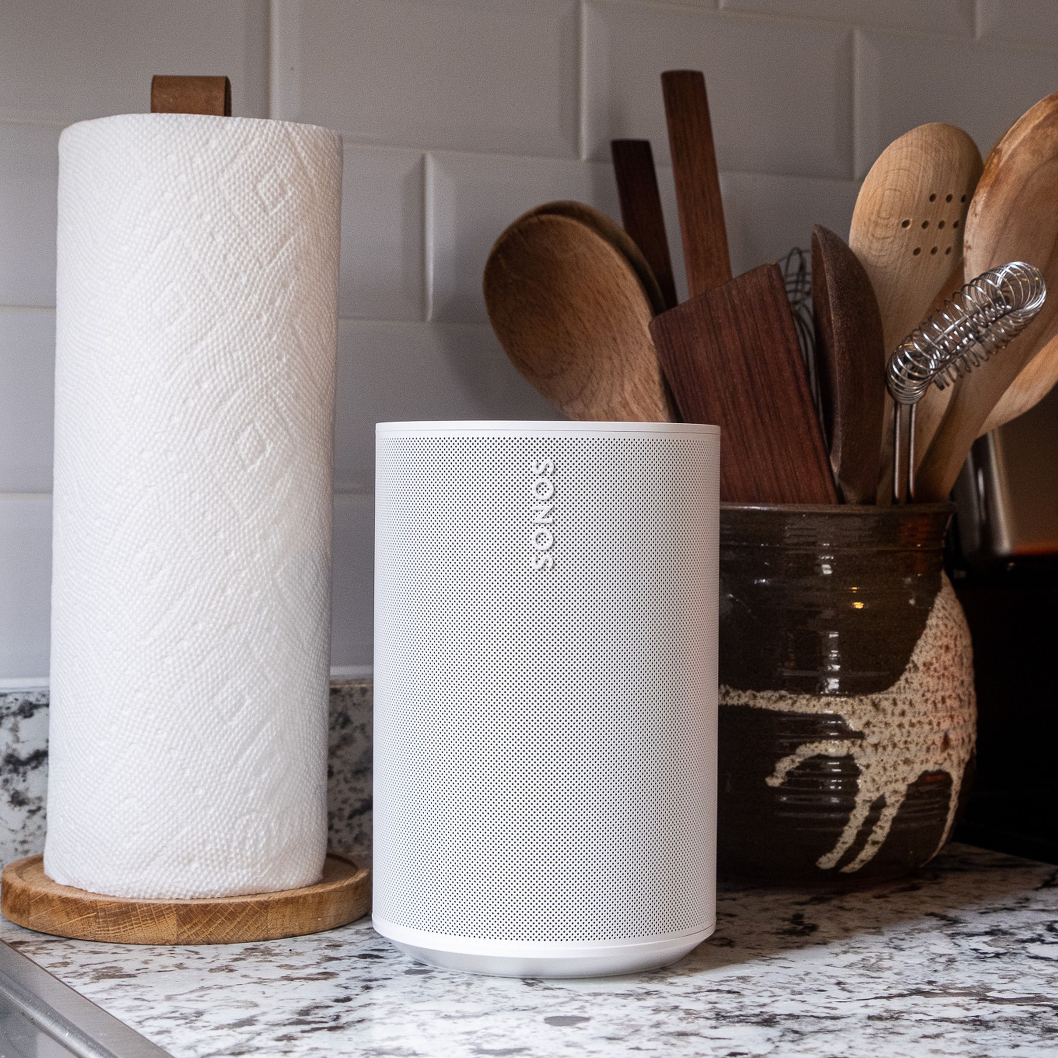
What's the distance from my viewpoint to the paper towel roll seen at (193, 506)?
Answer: ~76.4 centimeters
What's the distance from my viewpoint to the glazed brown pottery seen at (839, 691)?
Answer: ~83.5 centimeters
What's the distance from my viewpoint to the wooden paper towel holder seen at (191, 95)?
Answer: ~79.0 centimeters
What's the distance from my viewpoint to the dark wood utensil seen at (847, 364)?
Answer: ~81.6 centimeters
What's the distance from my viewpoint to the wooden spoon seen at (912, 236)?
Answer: ~85.2 centimeters
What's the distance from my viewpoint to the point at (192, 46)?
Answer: ~92.0 centimeters
